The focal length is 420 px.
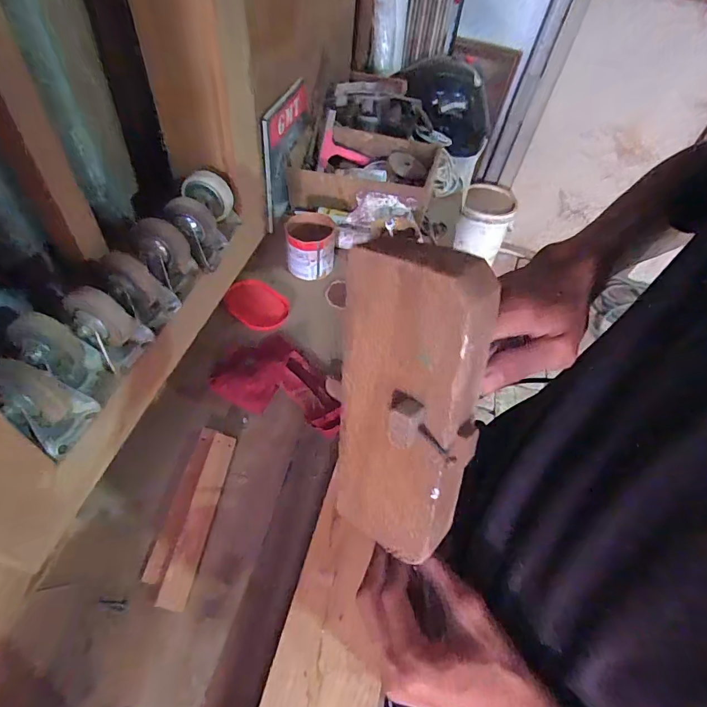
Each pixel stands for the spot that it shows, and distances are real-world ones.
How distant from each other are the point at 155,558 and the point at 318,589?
21.7cm

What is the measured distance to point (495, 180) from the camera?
2.057 meters

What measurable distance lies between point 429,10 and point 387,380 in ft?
6.213

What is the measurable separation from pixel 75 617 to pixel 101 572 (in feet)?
0.169

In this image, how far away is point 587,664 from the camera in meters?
0.275

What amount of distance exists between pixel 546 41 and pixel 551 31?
0.033 m

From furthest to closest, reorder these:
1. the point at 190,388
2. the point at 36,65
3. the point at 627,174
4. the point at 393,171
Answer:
1. the point at 627,174
2. the point at 393,171
3. the point at 190,388
4. the point at 36,65

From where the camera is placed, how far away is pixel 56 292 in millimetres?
562

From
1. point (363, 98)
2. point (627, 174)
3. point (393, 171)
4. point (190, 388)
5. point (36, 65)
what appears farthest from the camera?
point (627, 174)

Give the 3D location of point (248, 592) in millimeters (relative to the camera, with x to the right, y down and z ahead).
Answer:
(-139, 311, 568)

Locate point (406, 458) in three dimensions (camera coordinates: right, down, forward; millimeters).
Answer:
(28, 57, 237)

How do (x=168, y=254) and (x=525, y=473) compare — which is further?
(x=168, y=254)

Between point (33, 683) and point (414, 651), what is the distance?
0.477 metres

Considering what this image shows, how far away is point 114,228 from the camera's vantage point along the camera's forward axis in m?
0.636

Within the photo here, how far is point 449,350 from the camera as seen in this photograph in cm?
19.6

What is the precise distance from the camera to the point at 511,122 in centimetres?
182.1

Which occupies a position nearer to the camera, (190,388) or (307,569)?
(307,569)

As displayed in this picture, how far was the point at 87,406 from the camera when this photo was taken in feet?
1.423

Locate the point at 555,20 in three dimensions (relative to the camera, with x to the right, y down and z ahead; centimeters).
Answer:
(76.0, -125.4, 156.6)

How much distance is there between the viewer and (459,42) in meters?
1.722

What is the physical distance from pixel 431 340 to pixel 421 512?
105 mm

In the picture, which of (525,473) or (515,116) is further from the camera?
(515,116)

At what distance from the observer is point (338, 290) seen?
91.7cm
